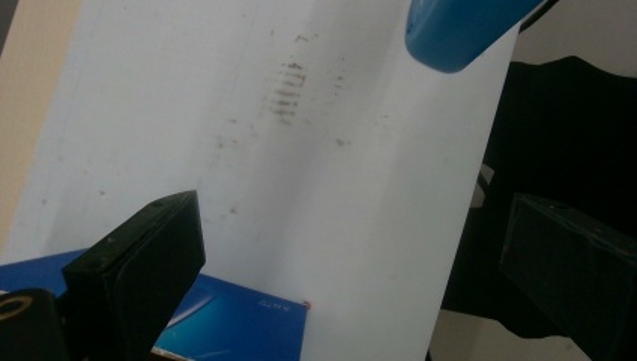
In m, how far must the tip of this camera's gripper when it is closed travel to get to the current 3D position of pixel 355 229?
0.272

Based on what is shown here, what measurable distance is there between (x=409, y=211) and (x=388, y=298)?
103 millimetres

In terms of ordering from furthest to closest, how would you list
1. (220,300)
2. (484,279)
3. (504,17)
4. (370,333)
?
1. (484,279)
2. (370,333)
3. (220,300)
4. (504,17)

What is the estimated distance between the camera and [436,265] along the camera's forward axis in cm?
37.7

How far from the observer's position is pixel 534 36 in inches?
36.50

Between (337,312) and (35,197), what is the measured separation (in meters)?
0.383

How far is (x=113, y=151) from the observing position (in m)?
0.387

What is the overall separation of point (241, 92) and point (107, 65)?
16.7cm

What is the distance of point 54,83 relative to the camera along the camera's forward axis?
0.392m

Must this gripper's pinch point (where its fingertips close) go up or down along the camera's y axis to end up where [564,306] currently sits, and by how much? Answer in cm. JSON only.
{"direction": "down", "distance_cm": 2.1}

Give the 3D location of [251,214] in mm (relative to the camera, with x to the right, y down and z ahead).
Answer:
(-78, 39, 381)

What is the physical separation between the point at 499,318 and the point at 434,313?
0.532 feet

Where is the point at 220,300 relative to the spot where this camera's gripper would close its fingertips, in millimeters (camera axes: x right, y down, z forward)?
(-109, 113, 214)

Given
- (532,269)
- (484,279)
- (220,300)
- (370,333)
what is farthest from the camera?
(484,279)

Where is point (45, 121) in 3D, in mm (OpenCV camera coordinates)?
(-329, -72, 390)

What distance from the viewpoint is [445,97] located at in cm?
38.7

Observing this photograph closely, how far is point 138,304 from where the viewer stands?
0.066 meters

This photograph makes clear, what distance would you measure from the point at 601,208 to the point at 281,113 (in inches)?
16.61

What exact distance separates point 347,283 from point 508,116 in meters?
0.339

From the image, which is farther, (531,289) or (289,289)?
(289,289)

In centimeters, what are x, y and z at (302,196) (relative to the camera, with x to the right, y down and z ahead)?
(-1.9, 1.8, 38.1)

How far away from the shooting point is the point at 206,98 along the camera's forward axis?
0.388m

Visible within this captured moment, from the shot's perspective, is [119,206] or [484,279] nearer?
[119,206]

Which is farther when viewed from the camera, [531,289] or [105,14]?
[105,14]

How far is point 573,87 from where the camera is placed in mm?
451

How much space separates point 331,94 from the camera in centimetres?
38.7

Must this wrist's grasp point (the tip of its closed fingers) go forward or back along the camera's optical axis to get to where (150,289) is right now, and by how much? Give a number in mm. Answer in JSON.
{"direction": "back", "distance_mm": 43}
